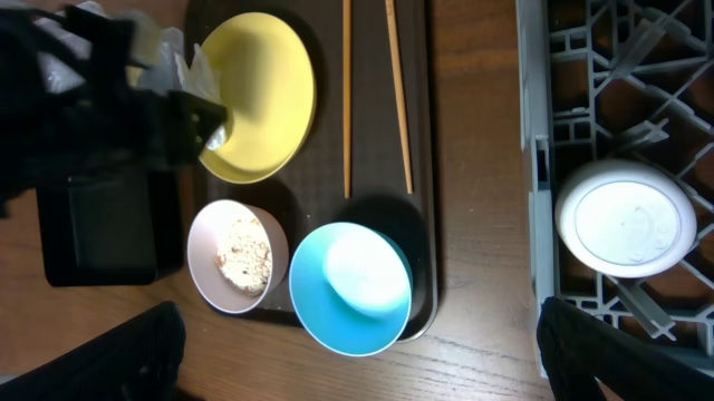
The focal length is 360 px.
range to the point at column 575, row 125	26.7 centimeters
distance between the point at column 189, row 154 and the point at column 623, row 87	36.2 centimeters
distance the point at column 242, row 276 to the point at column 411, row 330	19.5 centimeters
